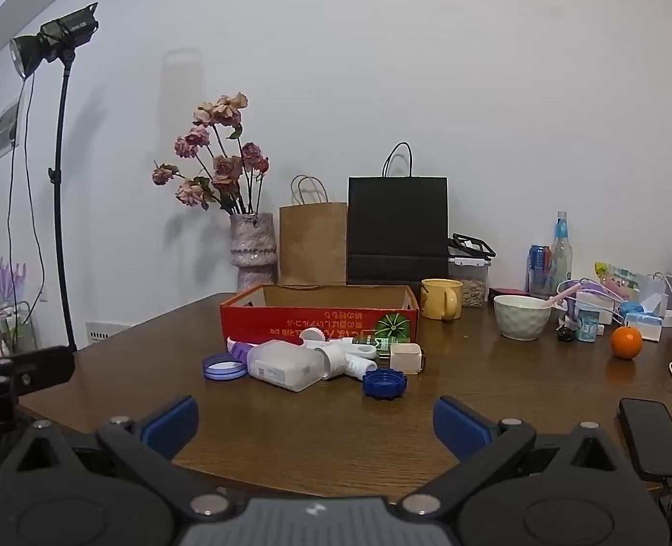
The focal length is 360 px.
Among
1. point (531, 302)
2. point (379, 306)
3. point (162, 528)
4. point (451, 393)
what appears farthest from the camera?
point (379, 306)

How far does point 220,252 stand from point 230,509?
3.803 ft

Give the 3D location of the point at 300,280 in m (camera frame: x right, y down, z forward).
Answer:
(-0.101, 0.020, 1.013)

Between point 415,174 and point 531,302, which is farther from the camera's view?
point 415,174

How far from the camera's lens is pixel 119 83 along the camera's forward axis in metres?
1.160

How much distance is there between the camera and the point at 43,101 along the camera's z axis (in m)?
1.286

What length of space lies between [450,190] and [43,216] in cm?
181.8

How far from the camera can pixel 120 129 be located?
118.4cm

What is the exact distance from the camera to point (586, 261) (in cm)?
88.3

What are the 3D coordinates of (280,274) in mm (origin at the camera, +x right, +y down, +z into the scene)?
(-163, 3, 1055)

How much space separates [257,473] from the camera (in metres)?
0.270

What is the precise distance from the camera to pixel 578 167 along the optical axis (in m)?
0.853

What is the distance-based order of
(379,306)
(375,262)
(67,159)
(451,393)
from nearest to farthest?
(451,393) → (379,306) → (375,262) → (67,159)

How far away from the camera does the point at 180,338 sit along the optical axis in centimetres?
63.8

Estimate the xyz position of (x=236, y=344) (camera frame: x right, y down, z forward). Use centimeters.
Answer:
(-14.5, 10.3, 50.3)

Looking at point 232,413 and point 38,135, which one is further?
point 38,135

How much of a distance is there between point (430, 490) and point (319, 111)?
109.3 centimetres

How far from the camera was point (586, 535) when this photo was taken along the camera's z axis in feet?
0.118

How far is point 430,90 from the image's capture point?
931mm

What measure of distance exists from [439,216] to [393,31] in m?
0.614

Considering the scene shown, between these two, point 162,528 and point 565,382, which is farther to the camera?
point 565,382

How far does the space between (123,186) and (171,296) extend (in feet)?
1.601

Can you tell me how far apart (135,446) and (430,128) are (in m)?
1.041
